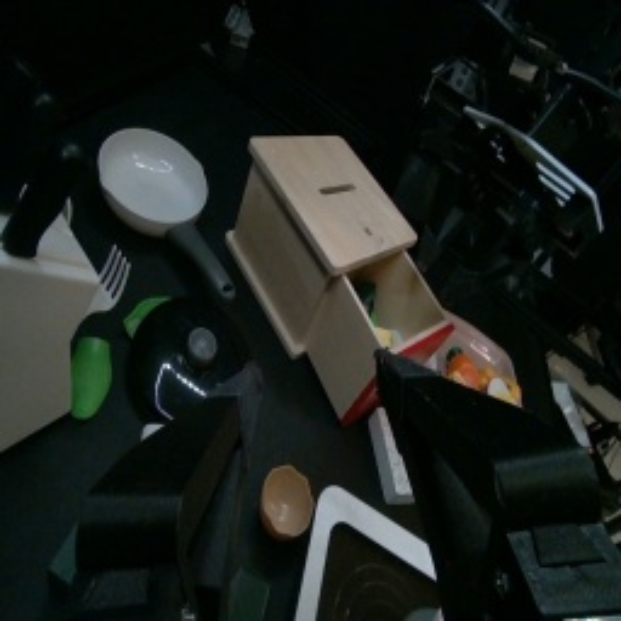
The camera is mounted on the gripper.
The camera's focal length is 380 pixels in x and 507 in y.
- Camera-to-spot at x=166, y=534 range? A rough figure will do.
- 69 millimetres
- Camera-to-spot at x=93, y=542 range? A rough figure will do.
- 69 millimetres
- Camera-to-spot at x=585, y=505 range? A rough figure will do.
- 72 millimetres
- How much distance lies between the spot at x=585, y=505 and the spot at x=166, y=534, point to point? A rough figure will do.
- 79 millimetres
